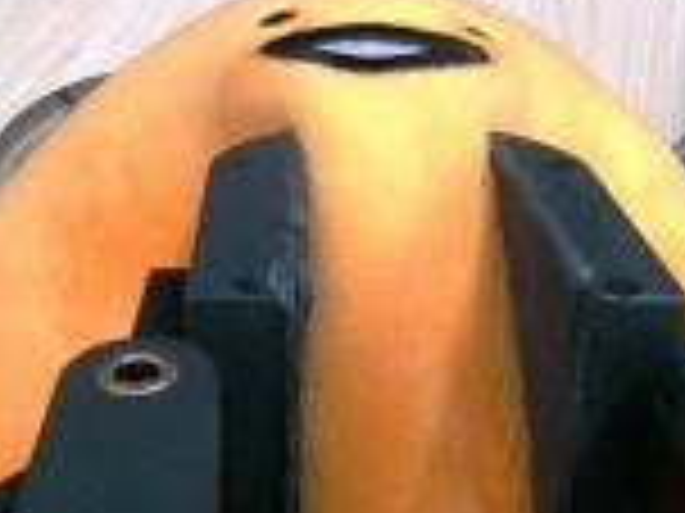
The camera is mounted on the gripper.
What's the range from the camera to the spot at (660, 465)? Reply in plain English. About 78 mm from the camera.
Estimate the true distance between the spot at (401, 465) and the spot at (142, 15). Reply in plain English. 435 mm or so.
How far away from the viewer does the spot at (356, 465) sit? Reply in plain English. Somewhere near 85 mm.
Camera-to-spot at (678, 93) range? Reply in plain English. 452 mm, roughly.
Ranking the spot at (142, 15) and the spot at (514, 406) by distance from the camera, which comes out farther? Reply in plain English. The spot at (142, 15) is further away.
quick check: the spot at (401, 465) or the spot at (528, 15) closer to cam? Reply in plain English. The spot at (401, 465), it seems.
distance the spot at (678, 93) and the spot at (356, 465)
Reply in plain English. Around 408 mm.
